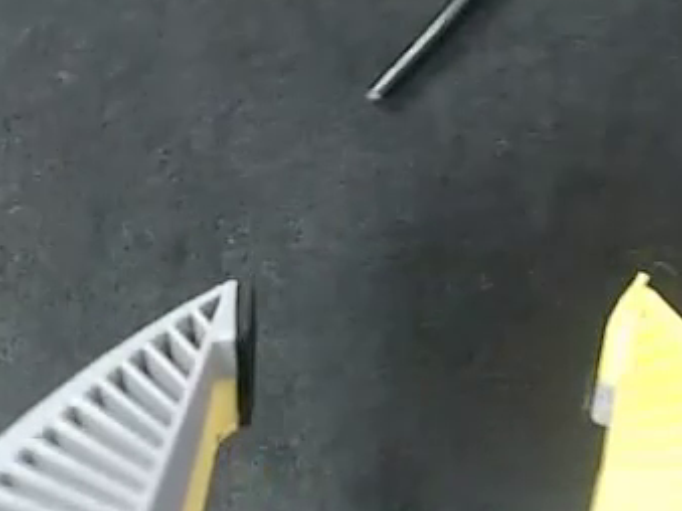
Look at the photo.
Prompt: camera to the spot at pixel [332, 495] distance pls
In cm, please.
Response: Around 16.6 centimetres.

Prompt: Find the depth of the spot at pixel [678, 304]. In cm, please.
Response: It's 16.5 centimetres away.

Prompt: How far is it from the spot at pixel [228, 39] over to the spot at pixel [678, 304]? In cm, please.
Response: It's about 9.4 centimetres.

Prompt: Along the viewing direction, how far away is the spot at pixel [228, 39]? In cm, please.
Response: Somewhere near 17.1 centimetres.

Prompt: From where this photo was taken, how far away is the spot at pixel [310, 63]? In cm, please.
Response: The spot at pixel [310, 63] sits about 17.0 centimetres away.

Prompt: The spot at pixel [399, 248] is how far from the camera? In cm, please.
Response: The depth is 16.8 centimetres.

